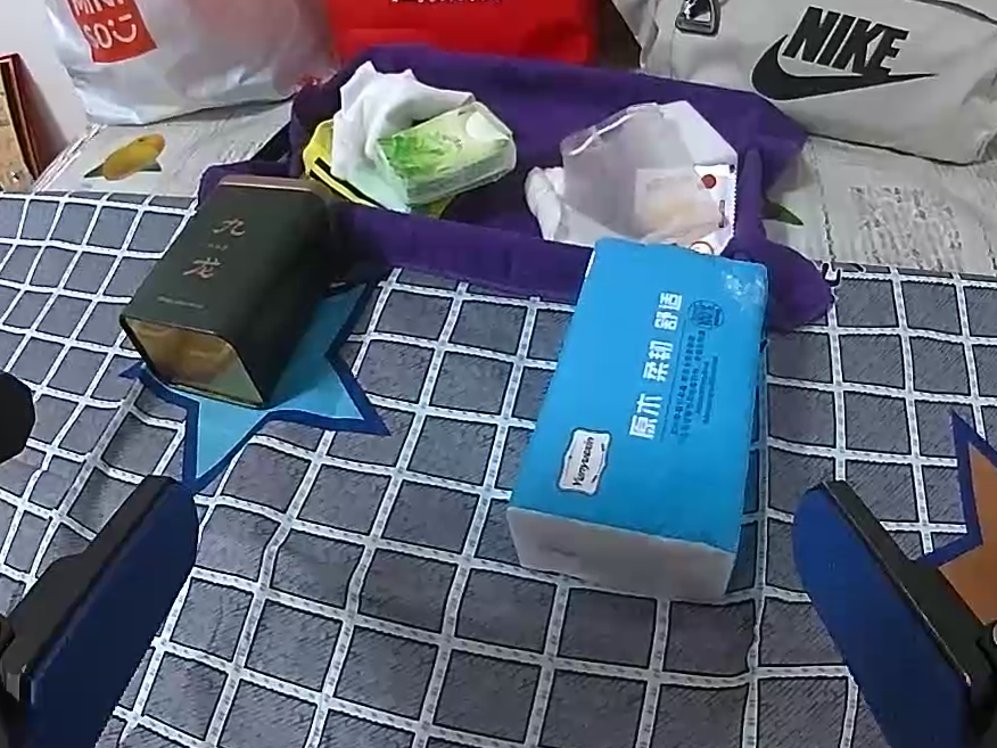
Between the purple fabric basket at pixel <484, 239> and the blue tissue pack at pixel <629, 485>, the nearer to the camera turns out to be the blue tissue pack.
The blue tissue pack at pixel <629, 485> has a width of 0.09 metres.
The grey Nike pouch at pixel <908, 43> is at a depth of 0.43 metres.
The distance separating the grey Nike pouch at pixel <908, 43> and the purple fabric basket at pixel <484, 239> is roughly 0.35 metres.
